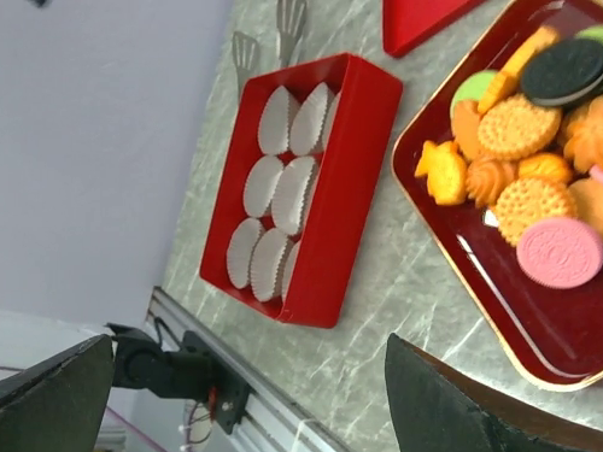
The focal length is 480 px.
**Is my hand over to the right of the pink cookie seen at [561, 252]?
1: Yes 2: No**
2

**Pick the one farther from the gripper's fingertips: the round orange cookie seen at [515, 129] or the tray seen at [352, 159]?
1: the round orange cookie 2: the tray**
2

**How does the tray seen at [352, 159] compare with the pink cookie seen at [561, 252] in distance from the camera? Choose farther or closer.
1: closer 2: farther**
2

**For moving the tray seen at [352, 159] to the pink cookie seen at [561, 252], state the direction in the image: up or down.
1: down 2: up**
1

